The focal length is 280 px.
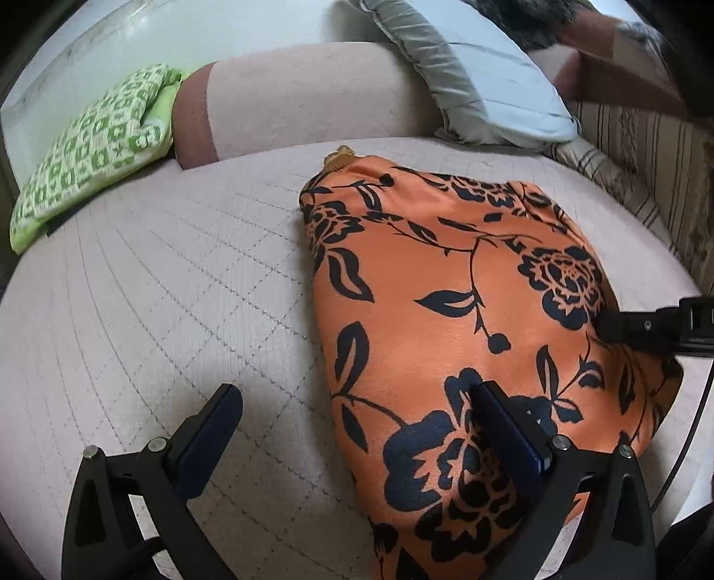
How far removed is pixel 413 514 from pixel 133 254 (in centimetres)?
33.2

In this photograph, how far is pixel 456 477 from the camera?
8.1 cm

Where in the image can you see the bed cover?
[147, 286]

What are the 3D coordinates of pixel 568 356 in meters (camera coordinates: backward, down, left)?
(-0.106, 0.025, -0.108)

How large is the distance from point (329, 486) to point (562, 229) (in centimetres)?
24.9

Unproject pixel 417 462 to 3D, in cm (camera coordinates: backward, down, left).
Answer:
(-8.4, 5.5, -2.2)

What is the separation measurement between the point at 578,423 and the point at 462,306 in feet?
0.280

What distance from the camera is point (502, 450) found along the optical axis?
0.076 metres

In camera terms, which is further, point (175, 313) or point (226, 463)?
point (175, 313)

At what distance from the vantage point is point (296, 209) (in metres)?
0.258

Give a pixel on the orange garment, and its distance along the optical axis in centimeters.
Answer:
[451, 313], 12.2 centimeters

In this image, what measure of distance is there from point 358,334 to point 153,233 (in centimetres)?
29.2

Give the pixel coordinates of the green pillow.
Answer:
(90,155)

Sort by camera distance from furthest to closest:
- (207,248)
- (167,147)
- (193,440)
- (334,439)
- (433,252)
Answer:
(167,147) → (207,248) → (433,252) → (334,439) → (193,440)

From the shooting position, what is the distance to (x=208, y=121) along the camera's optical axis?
0.362 meters

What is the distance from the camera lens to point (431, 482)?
80 millimetres

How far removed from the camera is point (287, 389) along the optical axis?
0.143 m

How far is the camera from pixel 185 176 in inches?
14.22

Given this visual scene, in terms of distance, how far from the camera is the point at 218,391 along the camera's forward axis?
3.91 inches

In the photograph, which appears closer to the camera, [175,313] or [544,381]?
[544,381]
